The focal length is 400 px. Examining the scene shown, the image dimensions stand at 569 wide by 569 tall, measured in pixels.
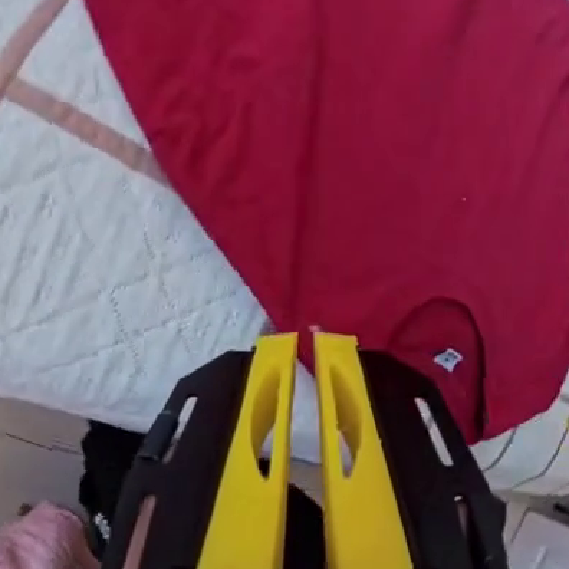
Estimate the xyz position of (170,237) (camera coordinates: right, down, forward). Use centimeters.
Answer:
(-8.5, -3.6, 29.7)

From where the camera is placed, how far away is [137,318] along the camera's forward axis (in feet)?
0.963

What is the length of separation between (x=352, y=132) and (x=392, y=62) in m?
0.107

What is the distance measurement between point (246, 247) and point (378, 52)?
251 mm

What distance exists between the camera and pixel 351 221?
1.198 ft

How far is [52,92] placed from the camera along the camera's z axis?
0.240m

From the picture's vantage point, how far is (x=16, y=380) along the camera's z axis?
27.1cm

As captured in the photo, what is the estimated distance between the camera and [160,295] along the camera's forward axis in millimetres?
299

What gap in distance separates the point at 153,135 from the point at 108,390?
0.199 meters

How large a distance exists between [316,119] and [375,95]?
0.082 meters

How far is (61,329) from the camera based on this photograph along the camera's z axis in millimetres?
270

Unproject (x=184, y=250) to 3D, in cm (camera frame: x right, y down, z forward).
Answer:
(-7.6, -2.7, 30.3)

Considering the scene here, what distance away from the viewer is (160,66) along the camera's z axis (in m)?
0.275

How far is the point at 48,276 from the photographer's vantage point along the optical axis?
0.847 ft

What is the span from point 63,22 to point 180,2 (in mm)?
92

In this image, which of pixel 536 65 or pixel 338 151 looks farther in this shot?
pixel 536 65

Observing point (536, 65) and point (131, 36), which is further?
point (536, 65)

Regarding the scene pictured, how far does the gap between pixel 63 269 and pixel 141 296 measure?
0.200 feet

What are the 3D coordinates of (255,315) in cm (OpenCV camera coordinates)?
(-2.5, 2.6, 33.6)

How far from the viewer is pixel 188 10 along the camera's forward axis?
282mm

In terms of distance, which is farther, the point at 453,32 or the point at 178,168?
the point at 453,32
